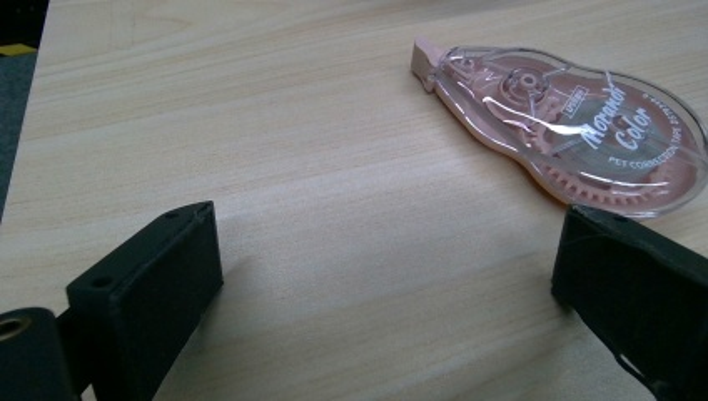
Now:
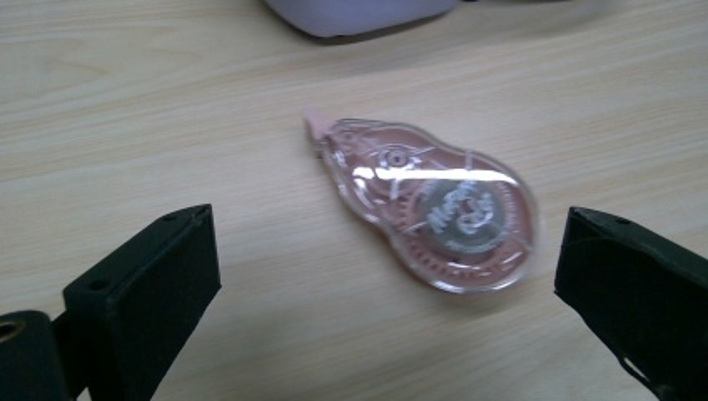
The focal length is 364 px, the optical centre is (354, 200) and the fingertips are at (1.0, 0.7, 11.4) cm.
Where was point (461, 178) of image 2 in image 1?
[606, 96]
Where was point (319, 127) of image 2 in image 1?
[432, 55]
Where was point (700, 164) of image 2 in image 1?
out of view
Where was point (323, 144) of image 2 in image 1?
[439, 73]
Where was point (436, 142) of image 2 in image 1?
[566, 65]
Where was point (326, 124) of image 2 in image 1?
[439, 52]
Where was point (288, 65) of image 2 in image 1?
[377, 10]
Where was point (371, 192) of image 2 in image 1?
[502, 117]
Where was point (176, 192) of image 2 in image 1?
[280, 131]
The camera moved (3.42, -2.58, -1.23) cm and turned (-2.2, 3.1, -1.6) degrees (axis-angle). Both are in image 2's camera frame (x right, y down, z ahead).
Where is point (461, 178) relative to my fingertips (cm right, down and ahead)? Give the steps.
Match in image 1: (606, 96)
Lens distortion: small
With the camera's turn undone = (606, 96) rotated by (2.2, -3.1, 1.6) degrees = (583, 91)
Shift in x = 583 - 461 = 122 px
Pixels from centre = 583 - 354 = 229 px
Depth = (focal length × move right - pixels from centre × move ahead) / shift = (364 × 3.42 - 229 × (-1.23)) / 122 = (1244.88 - (-281.67)) / 122 = 1526.55 / 122 = 12.5 cm
Right of the camera = (x - centre x) × depth / focal length = (461 - 354) × 12.5 / 364 = 3.7 cm
Down from the camera = (y - centre y) × depth / focal length = (178 - 200) × 12.5 / 364 = -0.8 cm
From the fingertips = (right, down, depth) - fingertips = (3.7, -0.8, 12.5) - (1.0, 0.7, 11.4) = (2.7, -1.5, 1.1) cm
Between the fingers? no
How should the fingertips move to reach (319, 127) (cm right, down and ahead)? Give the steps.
Match in image 1: (432, 55)
Lens distortion: small
With the camera's turn undone = (432, 55) rotated by (2.2, -3.1, 1.6) degrees = (417, 42)
Shift in x = 417 - 319 = 98 px
Pixels from centre = 417 - 354 = 63 px
Depth = (focal length × move right - pixels from centre × move ahead) / shift = (364 × 3.42 - 63 × (-1.23)) / 98 = (1244.88 - (-77.49)) / 98 = 1322.37 / 98 = 13.5 cm
Right of the camera = (x - centre x) × depth / focal length = (319 - 354) × 13.5 / 364 = -1.3 cm
Down from the camera = (y - centre y) × depth / focal length = (127 - 200) × 13.5 / 364 = -2.7 cm
From the fingertips = (right, down, depth) - fingertips = (-1.3, -2.7, 13.5) - (1.0, 0.7, 11.4) = (-2.3, -3.4, 2.1) cm
Between the fingers? no
